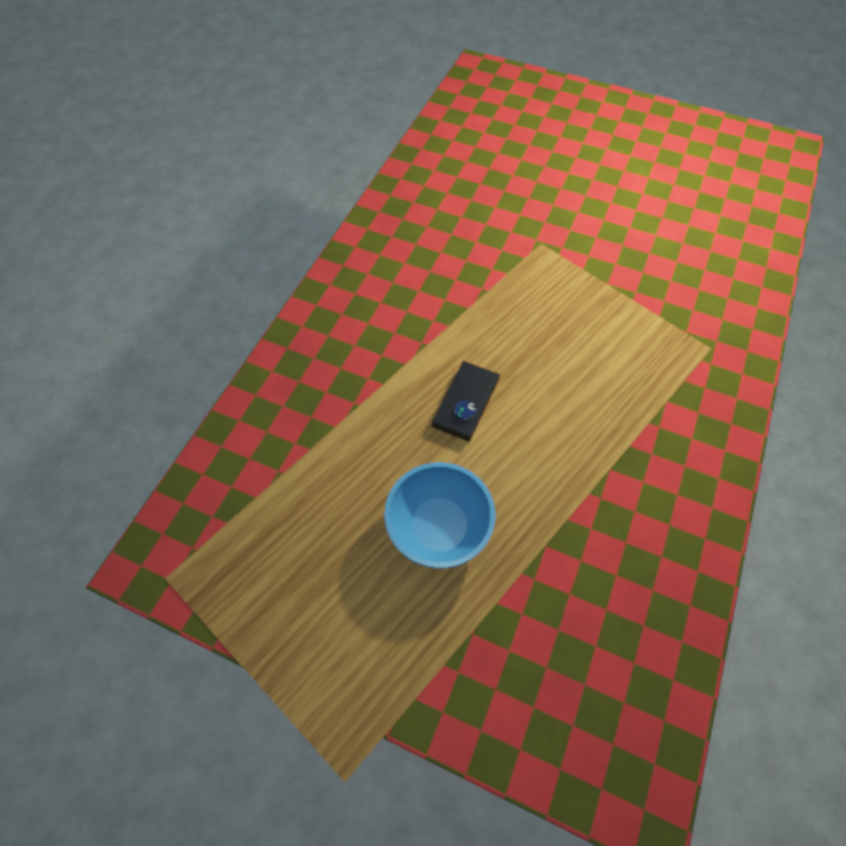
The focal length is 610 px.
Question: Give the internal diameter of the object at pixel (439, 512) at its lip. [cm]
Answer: 10.3

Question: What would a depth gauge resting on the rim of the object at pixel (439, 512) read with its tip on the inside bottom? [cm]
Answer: 3.5

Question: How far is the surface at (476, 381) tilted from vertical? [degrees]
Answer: 90

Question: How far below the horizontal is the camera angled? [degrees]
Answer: 61

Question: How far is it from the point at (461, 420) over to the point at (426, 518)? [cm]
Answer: 12.4

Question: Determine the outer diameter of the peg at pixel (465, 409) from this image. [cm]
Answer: 2.4

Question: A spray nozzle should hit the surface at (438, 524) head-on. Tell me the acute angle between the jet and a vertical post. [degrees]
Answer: 0

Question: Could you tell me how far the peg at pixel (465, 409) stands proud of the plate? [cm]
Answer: 0.7

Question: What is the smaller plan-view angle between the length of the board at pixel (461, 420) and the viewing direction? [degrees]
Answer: 25

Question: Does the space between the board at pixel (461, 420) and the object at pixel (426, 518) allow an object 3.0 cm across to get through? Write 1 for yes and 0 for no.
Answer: 1

